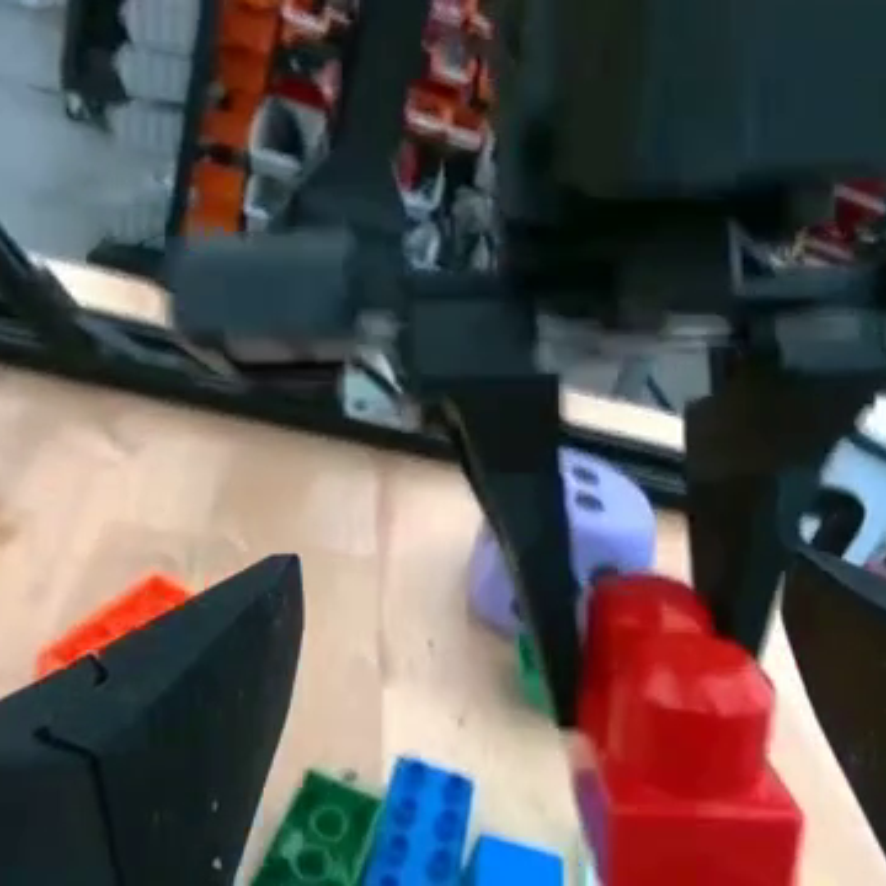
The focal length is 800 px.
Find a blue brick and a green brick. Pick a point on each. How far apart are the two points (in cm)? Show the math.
Blue brick: pixel (419, 845), depth ≈ 27.1 cm
Green brick: pixel (321, 845), depth ≈ 26.6 cm
Difference in the image plane ≈ 3.3 cm
Depth difference = 27.1 - 26.6 = 0.5 cm
Straight-line distance = sqrt(difference in the image plane^2 + depth difference^2) = sqrt(3.3^2 + 0.5^2) = 3.3 cm
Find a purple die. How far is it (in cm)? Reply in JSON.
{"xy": [604, 500], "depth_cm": 41.2}
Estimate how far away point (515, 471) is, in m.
0.16
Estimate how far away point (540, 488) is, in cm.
15.8
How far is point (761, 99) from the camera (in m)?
0.10
